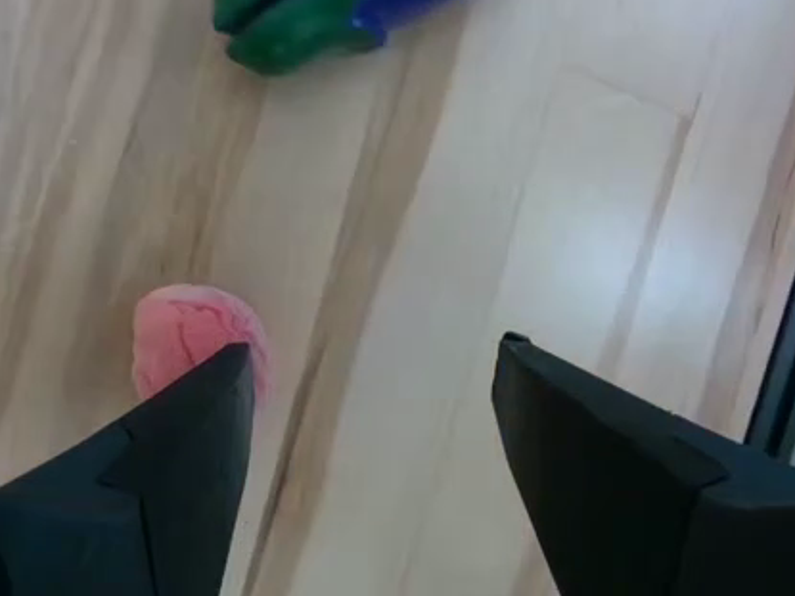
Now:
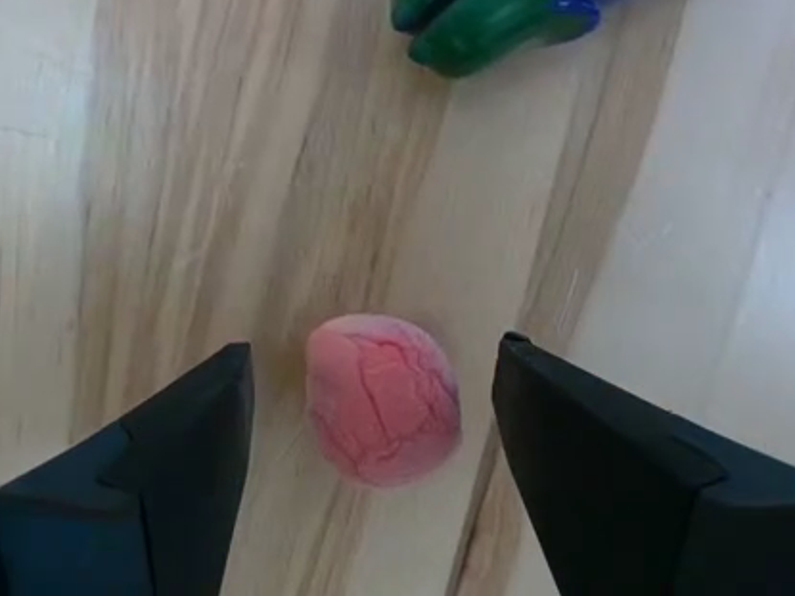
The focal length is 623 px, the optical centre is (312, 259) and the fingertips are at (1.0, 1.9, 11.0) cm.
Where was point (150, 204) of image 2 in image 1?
out of view
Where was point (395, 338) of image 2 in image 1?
[215, 305]
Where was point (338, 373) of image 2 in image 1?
[162, 335]
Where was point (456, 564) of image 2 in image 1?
[268, 508]
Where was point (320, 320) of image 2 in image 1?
[148, 289]
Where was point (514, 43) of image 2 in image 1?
[316, 52]
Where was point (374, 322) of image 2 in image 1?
[197, 291]
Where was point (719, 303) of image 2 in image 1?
[484, 283]
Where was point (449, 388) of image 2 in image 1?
[260, 347]
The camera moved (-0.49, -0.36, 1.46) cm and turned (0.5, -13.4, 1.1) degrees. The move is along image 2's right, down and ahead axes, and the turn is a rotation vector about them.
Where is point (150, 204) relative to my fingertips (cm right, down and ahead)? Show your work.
Same point in image 1: out of view, so can't triangulate
Depth by eye ≈ 11.2 cm
Right of the camera = (x - centre x) * depth / focal length = (150 - 312) * 11.2 / 623 = -2.9 cm
Down from the camera = (y - centre y) * depth / focal length = (204 - 259) * 11.2 / 623 = -1.0 cm
Offset = (right, down, depth) - fingertips = (-2.9, -1.0, 11.2) - (1.0, 1.9, 11.0) = (-3.9, -2.9, 0.2) cm
Between the fingers? no
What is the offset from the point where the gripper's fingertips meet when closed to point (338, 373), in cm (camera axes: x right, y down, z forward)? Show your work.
Same point in image 1: (162, 335)
Lens distortion: small
Without the rotation = (162, 335) rotated by (-0.5, 13.4, -1.1) degrees = (312, 340)
Shift in y = 340 - 373 = -33 px
Pixels from centre = 340 - 259 = 81 px
Depth = (focal length * move down - pixels from centre * move ahead) / shift = (623 * (-0.36) - 81 * 1.46) / (-33) = (-224.28 - 118.26) / (-33) = -342.54 / (-33) = 10.4 cm
Right of the camera = (x - centre x) * depth / focal length = (338 - 312) * 10.4 / 623 = 0.4 cm
Down from the camera = (y - centre y) * depth / focal length = (373 - 259) * 10.4 / 623 = 1.9 cm
Offset = (right, down, depth) - fingertips = (0.4, 1.9, 10.4) - (1.0, 1.9, 11.0) = (-0.6, 0.0, -0.6) cm
Between the fingers? yes
